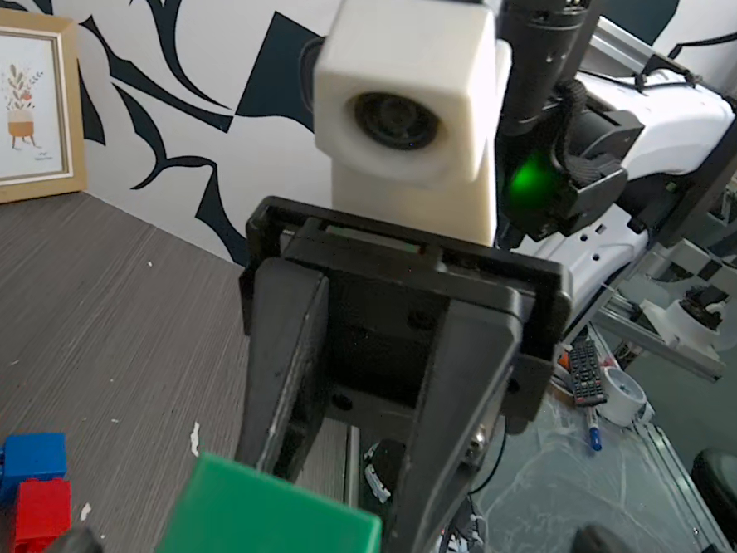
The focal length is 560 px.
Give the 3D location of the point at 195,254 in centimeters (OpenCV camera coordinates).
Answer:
(-23.1, -2.9, 72.1)

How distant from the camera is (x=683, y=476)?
95.7 centimetres

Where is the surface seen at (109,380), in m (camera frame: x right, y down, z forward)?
(-0.241, 0.089, 0.504)

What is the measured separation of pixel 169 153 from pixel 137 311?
0.24 meters

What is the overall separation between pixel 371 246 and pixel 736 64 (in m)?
0.71

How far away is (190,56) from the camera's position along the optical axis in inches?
26.90

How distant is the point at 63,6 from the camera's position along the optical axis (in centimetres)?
64.9

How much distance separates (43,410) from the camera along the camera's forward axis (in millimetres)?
447

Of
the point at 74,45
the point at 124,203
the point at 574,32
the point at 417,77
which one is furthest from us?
the point at 124,203

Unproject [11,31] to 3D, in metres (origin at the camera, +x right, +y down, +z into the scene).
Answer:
(-0.395, -0.252, 0.571)

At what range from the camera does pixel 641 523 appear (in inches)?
30.90

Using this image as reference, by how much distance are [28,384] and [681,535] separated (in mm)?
835

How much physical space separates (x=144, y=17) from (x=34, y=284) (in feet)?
1.11

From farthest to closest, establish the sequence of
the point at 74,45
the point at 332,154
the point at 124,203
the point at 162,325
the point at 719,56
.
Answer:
the point at 124,203 > the point at 719,56 > the point at 74,45 > the point at 162,325 > the point at 332,154

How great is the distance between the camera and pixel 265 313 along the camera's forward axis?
15.3 centimetres

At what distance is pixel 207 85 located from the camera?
0.70m

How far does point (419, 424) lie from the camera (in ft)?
0.46

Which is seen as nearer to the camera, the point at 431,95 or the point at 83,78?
the point at 431,95

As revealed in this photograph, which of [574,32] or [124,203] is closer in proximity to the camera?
[574,32]

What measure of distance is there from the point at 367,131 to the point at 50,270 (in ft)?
1.82

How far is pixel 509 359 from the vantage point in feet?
0.50

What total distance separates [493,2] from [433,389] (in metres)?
0.09
